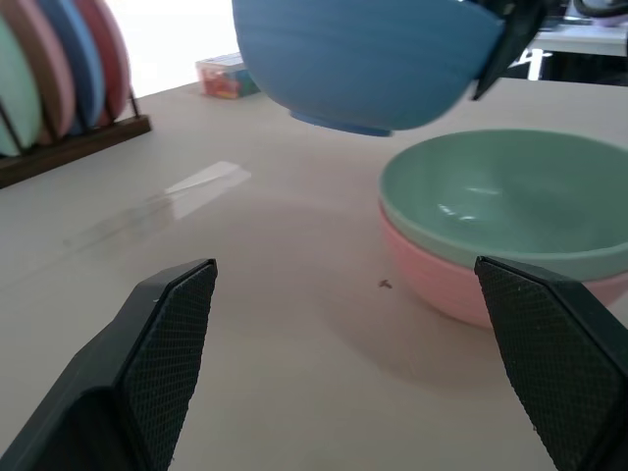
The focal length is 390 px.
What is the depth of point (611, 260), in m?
0.15
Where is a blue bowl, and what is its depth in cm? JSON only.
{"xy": [376, 68], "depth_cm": 17.8}
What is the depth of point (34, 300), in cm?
26.1
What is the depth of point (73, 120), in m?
0.48
